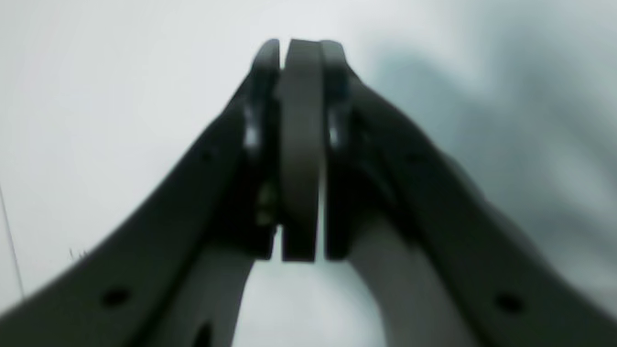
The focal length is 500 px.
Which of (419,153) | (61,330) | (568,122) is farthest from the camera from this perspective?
(568,122)

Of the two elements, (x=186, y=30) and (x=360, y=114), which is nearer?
(x=360, y=114)

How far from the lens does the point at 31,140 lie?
0.23 m

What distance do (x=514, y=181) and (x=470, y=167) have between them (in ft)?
0.05

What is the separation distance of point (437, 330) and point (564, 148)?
13.4 cm

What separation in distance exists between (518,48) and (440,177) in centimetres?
12.0

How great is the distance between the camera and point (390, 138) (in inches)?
3.46

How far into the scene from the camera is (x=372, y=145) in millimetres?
87

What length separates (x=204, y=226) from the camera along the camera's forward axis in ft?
0.23

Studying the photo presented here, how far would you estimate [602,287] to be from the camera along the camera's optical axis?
173mm

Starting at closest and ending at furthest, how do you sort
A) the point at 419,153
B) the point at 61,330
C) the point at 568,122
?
the point at 61,330
the point at 419,153
the point at 568,122

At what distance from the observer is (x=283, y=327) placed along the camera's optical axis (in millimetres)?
205

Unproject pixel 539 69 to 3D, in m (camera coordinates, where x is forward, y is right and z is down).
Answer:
(0.175, 0.082, -0.037)

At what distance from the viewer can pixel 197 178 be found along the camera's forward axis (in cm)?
7.9

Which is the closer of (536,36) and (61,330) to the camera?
(61,330)

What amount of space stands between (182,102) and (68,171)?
0.06 m

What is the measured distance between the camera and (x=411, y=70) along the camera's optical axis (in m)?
0.19

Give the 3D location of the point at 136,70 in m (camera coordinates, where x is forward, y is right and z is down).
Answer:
(0.214, -0.074, -0.045)

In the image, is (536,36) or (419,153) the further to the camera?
(536,36)

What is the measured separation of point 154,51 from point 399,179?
165mm

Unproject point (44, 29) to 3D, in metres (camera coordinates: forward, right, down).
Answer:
(0.228, -0.123, -0.067)

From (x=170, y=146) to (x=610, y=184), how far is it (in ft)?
0.54

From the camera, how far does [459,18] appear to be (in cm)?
18.1
